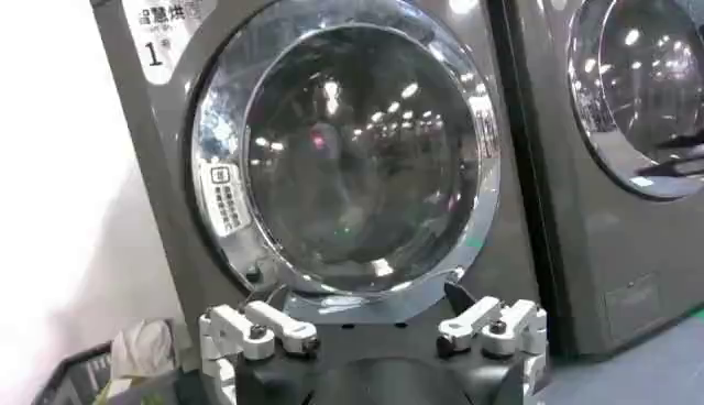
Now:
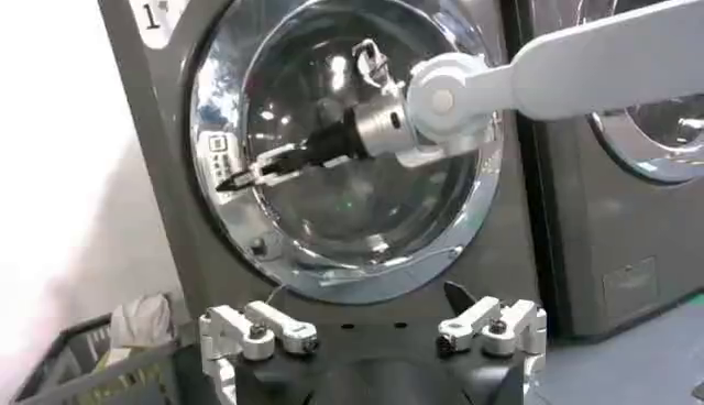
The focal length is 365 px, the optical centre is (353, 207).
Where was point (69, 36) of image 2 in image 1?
[73, 68]
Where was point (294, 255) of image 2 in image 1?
[291, 283]
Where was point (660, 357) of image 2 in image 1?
[667, 374]
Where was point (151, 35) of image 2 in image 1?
[153, 72]
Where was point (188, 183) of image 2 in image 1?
[190, 212]
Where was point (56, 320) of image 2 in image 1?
[57, 348]
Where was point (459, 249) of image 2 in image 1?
[459, 270]
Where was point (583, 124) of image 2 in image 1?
[577, 141]
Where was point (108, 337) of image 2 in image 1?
[108, 366]
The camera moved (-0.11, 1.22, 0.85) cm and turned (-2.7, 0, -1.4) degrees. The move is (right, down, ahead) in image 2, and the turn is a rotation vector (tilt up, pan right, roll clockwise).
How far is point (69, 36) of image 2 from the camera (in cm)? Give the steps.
Same point in image 1: (73, 68)
Lens distortion: small
Corrected for the turn = (73, 68) rotated by (2.7, 0, 1.4) degrees = (71, 41)
Parallax in y = 41 - 36 = 5 px, too small to triangulate
Depth ~ 116.3 cm
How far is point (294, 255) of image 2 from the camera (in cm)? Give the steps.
Same point in image 1: (291, 283)
Lens distortion: small
Corrected for the turn = (291, 283) rotated by (2.7, 0, 1.4) degrees = (290, 264)
Parallax in y = 264 - 255 = 9 px, too small to triangulate
Depth ~ 57.5 cm
